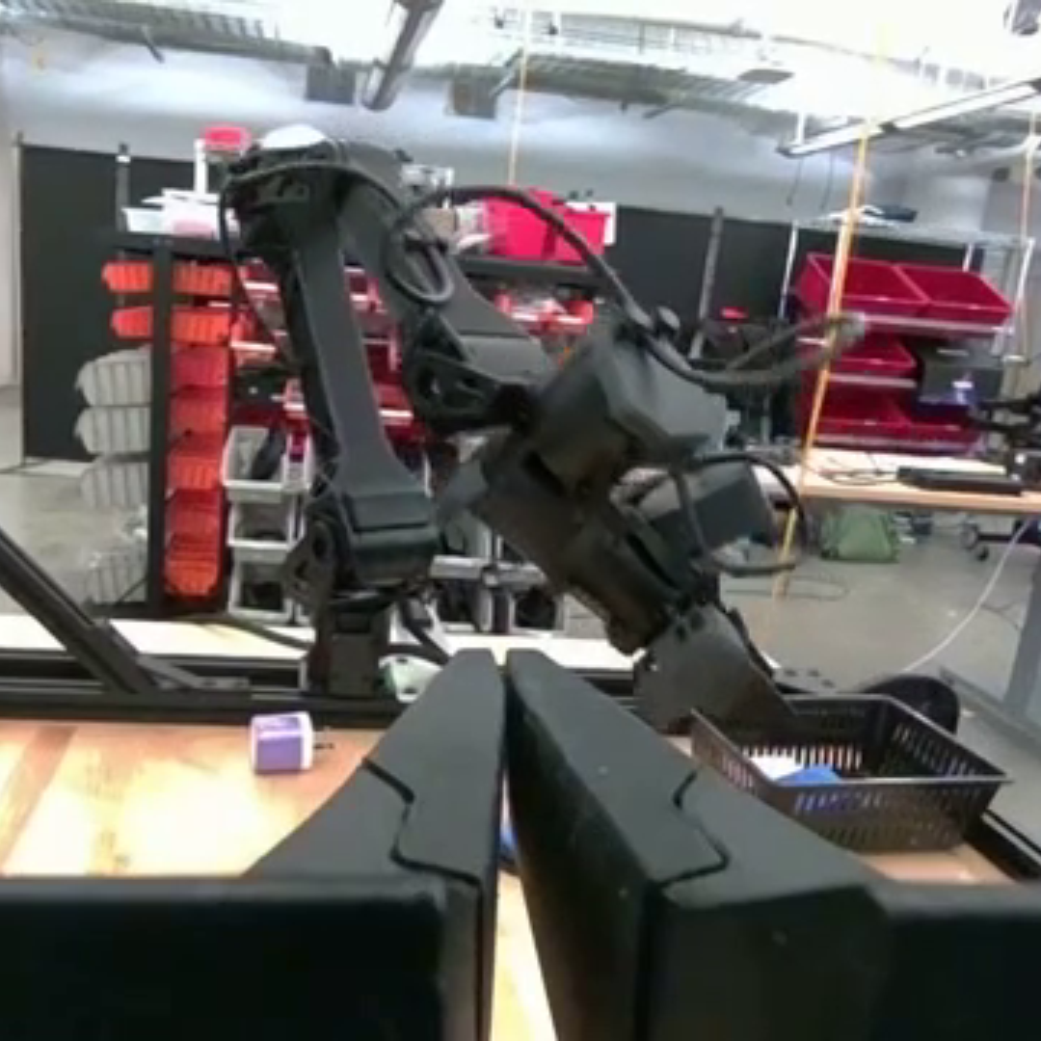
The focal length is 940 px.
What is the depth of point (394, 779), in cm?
7.2
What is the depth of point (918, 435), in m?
4.506
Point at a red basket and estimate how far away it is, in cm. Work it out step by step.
Pixel: (964, 299)
Opposite edges: (918, 290), (1007, 302)
Apparent size = √((1007 - 918)² + (302 - 290)²) = 90 px
True size ≈ 43.9 cm
Distance from the camera = focal length · true size / apparent size = 940 · 43.9 / 90 = 458.5 cm
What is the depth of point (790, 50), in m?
4.514
